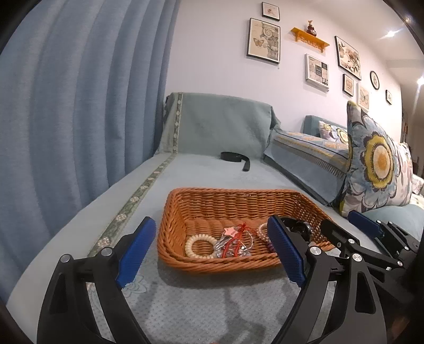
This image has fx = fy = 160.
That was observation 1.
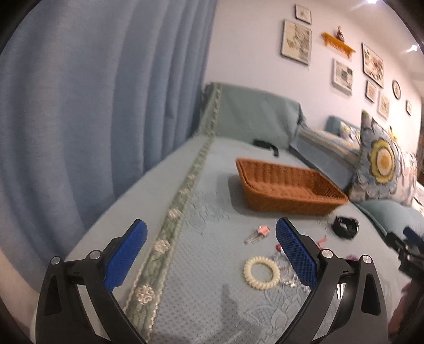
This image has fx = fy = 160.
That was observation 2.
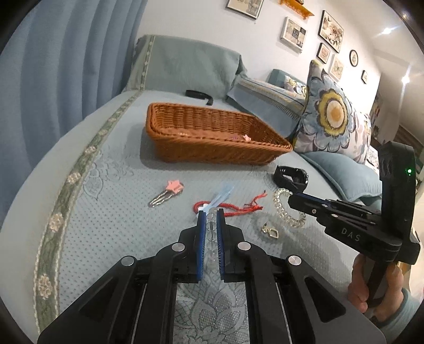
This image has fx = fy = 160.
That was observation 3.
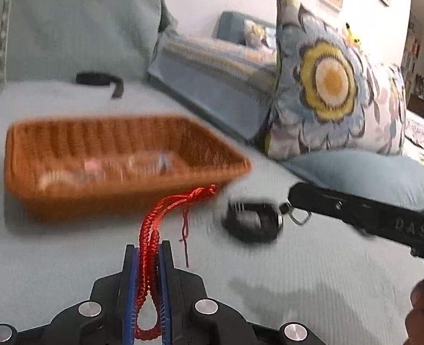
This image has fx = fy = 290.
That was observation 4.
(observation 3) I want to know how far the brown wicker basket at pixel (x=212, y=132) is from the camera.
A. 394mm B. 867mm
A. 394mm
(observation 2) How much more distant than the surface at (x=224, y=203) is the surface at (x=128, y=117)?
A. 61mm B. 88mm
A. 61mm
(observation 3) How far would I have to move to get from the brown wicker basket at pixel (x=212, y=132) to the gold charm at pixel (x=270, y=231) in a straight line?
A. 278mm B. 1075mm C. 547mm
A. 278mm
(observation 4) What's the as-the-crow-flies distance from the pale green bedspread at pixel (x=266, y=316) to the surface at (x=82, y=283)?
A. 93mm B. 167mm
B. 167mm
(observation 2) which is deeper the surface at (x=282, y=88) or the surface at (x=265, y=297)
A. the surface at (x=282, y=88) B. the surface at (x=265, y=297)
A. the surface at (x=282, y=88)
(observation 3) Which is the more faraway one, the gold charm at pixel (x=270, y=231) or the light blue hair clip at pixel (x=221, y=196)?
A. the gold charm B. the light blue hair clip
B. the light blue hair clip
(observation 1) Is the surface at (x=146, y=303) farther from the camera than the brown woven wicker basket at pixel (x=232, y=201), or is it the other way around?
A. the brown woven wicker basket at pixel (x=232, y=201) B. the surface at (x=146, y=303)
A. the brown woven wicker basket at pixel (x=232, y=201)
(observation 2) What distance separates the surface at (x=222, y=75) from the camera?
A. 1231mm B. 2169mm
A. 1231mm
